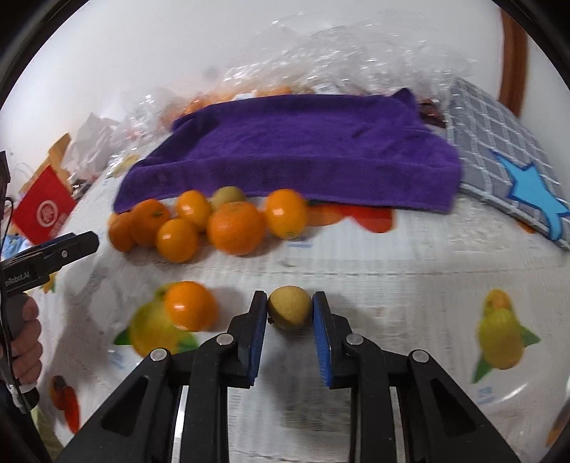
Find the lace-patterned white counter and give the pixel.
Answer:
(391, 277)

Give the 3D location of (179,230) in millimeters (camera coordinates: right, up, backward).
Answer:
(-81, 8, -147)

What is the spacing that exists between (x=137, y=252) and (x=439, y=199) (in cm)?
27.5

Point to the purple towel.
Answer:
(302,150)

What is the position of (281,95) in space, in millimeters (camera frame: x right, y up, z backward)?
(-14, 236, -299)

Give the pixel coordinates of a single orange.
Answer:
[190, 303]

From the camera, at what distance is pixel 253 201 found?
19.3cm

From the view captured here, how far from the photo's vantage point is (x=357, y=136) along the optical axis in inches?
9.52

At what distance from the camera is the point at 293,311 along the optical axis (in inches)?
4.16

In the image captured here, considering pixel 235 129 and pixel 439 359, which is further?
pixel 235 129

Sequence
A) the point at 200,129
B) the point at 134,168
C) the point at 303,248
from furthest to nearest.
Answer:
the point at 200,129 → the point at 134,168 → the point at 303,248

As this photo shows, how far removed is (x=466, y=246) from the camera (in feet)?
0.451

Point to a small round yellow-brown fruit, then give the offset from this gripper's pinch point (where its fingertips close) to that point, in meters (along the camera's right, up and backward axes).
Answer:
(289, 310), offset (-0.001, 0.002, 0.023)

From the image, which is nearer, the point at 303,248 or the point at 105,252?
the point at 303,248

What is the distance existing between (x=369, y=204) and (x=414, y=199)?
0.039m

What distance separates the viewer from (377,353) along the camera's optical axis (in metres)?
0.066

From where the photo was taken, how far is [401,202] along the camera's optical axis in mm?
160

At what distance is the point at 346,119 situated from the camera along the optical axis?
0.283 meters

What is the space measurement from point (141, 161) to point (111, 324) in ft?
0.625

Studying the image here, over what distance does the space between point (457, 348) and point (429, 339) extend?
0.075 ft

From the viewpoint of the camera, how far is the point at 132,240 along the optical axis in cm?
16.8
